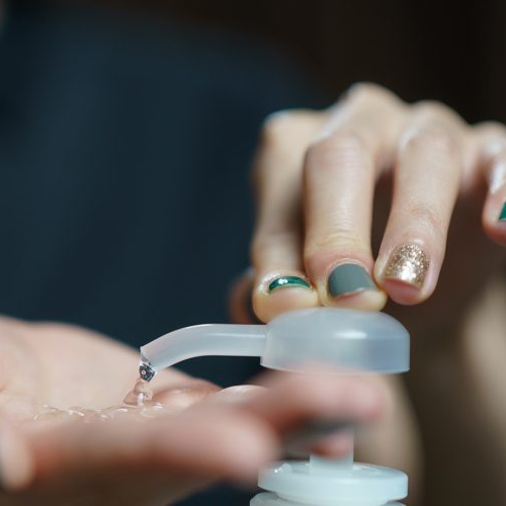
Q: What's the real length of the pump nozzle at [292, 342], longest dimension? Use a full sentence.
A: Measured along its longest side, the pump nozzle at [292, 342] is about 7.0 centimeters.
